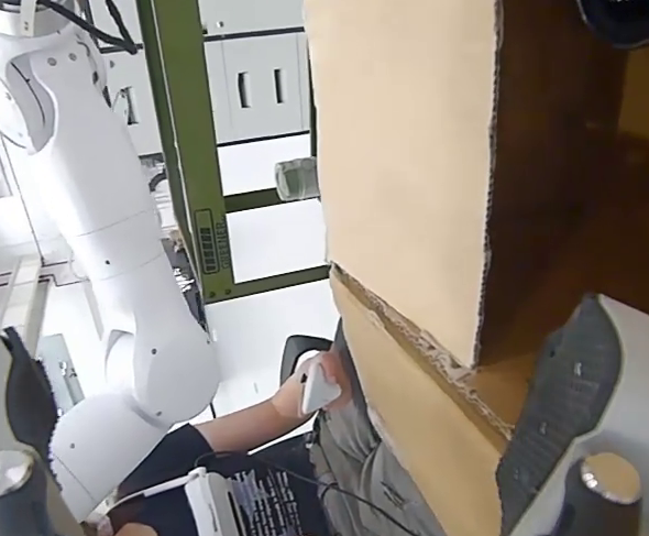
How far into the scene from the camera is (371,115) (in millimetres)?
205

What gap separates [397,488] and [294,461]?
20.6 cm

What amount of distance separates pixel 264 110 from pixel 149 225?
4.858 feet

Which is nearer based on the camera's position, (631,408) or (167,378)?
(631,408)

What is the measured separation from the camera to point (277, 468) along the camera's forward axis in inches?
34.73

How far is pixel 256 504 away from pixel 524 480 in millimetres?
850

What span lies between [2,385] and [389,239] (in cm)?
15.6

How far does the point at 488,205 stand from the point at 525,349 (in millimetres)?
72

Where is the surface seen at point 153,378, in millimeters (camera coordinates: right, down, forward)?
(-173, 109, 504)

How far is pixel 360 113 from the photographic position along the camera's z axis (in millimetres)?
213

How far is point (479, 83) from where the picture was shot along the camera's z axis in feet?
0.477

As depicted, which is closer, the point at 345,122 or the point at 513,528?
the point at 513,528

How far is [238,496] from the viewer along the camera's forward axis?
0.847 meters

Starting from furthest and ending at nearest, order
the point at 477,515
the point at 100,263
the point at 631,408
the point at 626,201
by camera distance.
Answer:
the point at 100,263, the point at 626,201, the point at 477,515, the point at 631,408

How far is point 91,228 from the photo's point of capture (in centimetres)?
47.8

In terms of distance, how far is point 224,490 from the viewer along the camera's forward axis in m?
0.835

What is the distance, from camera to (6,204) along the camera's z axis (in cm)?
656.2

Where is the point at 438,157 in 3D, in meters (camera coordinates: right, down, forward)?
(0.036, -0.035, 0.173)

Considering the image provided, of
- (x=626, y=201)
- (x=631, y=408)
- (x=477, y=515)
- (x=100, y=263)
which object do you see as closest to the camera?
(x=631, y=408)

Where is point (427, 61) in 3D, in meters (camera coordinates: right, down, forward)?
(0.030, -0.063, 0.163)

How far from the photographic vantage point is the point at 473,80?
147 millimetres

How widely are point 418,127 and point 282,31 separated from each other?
1752 millimetres

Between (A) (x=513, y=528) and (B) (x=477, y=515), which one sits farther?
(B) (x=477, y=515)
